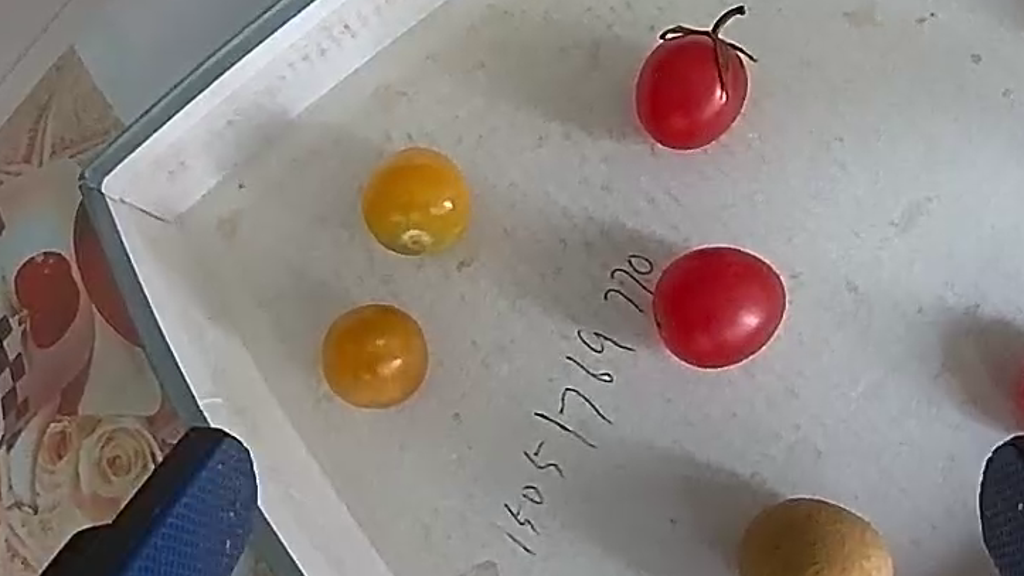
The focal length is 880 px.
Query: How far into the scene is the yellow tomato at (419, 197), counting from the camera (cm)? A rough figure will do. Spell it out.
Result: Seventeen centimetres.
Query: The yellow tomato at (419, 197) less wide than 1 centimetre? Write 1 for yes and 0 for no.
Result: 0
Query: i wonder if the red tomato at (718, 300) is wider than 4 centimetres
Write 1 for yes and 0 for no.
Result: 0
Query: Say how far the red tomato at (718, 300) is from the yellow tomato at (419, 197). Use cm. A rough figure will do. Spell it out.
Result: Six centimetres.
